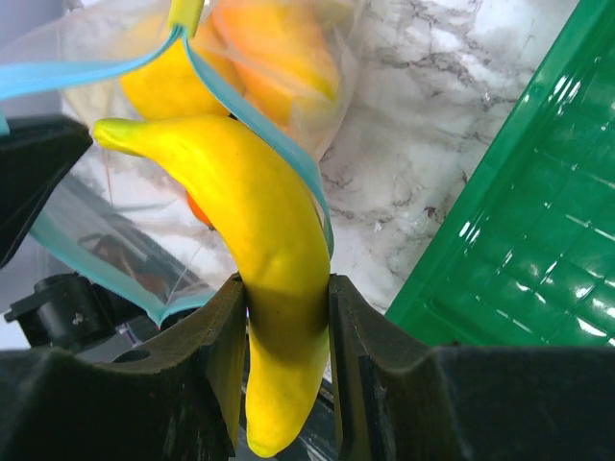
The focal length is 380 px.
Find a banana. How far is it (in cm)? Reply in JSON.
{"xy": [257, 202], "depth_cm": 12.1}
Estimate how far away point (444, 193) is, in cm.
28.2
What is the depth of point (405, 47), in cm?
27.1
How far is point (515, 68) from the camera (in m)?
0.239
